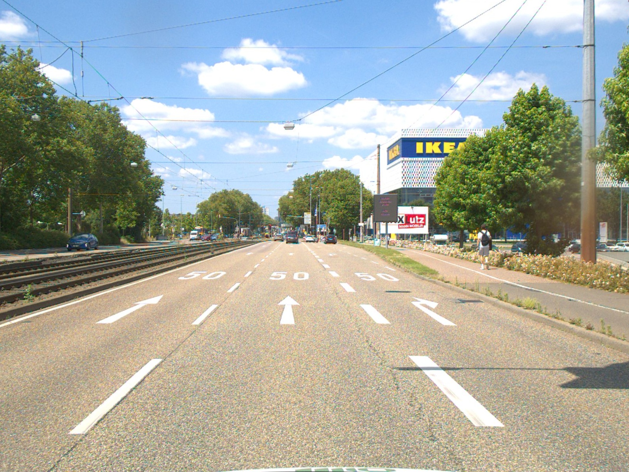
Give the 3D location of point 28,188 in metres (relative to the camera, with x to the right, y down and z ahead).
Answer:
(-27.89, -4.35, 61.84)

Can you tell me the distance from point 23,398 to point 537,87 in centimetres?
2565

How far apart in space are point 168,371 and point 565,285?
1353cm

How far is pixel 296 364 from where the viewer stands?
786cm

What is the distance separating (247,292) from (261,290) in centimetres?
73

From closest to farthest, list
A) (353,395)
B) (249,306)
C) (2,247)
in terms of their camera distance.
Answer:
(353,395) → (249,306) → (2,247)

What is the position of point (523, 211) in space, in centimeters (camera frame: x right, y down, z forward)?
(898, -98, 2725)

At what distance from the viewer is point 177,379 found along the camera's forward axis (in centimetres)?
702

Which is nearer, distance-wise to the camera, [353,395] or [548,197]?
[353,395]

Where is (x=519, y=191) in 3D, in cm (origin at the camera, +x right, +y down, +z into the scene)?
(861, -178, 2672)

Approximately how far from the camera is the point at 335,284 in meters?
20.0

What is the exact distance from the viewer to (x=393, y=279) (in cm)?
2272

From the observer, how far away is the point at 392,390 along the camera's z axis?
257 inches

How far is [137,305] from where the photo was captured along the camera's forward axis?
46.9 ft

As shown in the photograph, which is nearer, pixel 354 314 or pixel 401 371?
pixel 401 371

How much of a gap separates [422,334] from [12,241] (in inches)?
2037

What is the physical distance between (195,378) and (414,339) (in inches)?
157

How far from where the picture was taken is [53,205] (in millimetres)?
63964

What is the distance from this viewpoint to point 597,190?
21.2 metres

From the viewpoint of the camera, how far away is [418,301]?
50.5ft

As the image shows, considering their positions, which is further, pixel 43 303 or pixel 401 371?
pixel 43 303

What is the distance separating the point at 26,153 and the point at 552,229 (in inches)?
1620

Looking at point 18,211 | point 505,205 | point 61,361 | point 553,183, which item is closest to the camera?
point 61,361
